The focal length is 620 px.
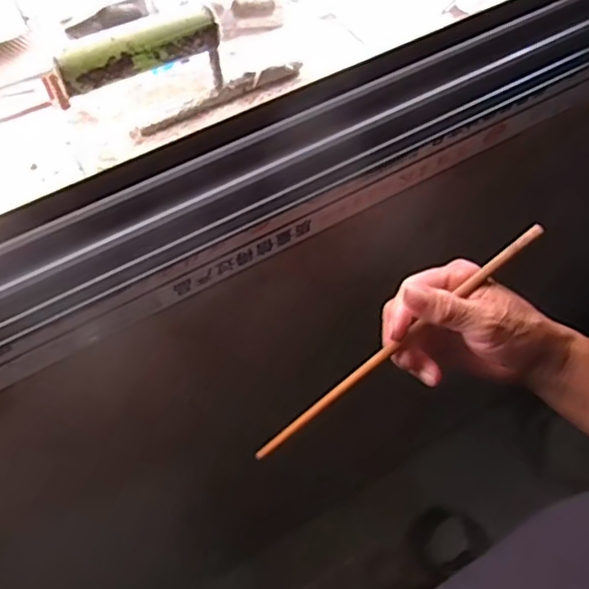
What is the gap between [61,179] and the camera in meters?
0.465

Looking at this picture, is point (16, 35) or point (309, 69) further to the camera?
point (309, 69)

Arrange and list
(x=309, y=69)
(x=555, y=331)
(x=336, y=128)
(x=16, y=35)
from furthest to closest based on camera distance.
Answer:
(x=309, y=69) → (x=16, y=35) → (x=336, y=128) → (x=555, y=331)

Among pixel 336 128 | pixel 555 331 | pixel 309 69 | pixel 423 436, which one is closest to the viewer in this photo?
pixel 555 331

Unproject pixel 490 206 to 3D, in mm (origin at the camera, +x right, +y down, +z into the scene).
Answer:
(329, -146, 1041)

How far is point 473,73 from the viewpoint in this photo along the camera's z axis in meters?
0.482

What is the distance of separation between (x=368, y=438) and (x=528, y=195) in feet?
1.977

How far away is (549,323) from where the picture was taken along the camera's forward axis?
0.403 meters

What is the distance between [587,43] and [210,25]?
0.998 feet

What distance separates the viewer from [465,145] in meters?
0.465

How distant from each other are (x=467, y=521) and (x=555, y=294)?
29.61 inches

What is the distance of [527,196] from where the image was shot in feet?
3.327

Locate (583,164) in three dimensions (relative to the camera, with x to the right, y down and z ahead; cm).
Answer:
(44.3, -19.9, 95.3)

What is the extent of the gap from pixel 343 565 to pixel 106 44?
1.190m

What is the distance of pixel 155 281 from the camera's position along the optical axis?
40.0 centimetres

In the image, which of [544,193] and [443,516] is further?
[544,193]

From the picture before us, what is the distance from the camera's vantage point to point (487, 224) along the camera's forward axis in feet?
3.508

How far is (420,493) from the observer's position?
1.319 m

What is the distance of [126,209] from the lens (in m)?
0.443

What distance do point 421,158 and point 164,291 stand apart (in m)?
0.205

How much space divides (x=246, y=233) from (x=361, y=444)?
1006mm

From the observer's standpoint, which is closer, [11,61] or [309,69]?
[11,61]

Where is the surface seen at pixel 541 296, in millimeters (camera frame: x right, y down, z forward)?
(435, 4, 1095)
